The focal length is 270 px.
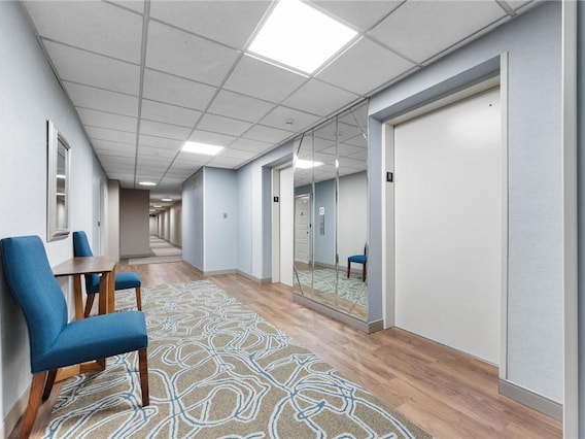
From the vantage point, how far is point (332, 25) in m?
1.92

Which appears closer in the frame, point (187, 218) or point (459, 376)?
point (459, 376)

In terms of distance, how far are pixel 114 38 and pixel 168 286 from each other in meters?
4.30

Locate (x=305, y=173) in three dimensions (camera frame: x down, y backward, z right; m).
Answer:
(-0.72, -4.22, 0.21)

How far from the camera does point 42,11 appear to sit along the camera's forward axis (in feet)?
6.01

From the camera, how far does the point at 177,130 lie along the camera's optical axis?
407 cm

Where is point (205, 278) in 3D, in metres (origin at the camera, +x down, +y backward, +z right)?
(1.32, -6.11, -1.92)

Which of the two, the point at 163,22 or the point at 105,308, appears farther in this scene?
the point at 105,308

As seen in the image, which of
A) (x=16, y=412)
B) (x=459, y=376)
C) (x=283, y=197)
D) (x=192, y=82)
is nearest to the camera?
(x=16, y=412)

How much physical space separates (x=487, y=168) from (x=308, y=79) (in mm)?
1851

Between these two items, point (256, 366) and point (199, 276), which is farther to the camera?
point (199, 276)

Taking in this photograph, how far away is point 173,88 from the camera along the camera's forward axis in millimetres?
2811

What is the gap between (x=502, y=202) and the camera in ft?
6.21

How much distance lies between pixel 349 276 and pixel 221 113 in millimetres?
2629

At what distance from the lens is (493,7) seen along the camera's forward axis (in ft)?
5.58

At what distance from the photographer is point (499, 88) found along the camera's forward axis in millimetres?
2207

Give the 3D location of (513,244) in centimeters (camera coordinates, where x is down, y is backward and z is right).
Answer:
(18, -182, 156)

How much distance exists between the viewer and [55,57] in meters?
2.32

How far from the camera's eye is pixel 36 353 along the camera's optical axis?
1.52 m

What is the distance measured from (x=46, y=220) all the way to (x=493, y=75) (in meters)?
3.86

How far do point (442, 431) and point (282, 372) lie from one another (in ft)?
3.83

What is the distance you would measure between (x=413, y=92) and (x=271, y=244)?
385 centimetres

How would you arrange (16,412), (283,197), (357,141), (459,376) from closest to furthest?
(16,412), (459,376), (357,141), (283,197)
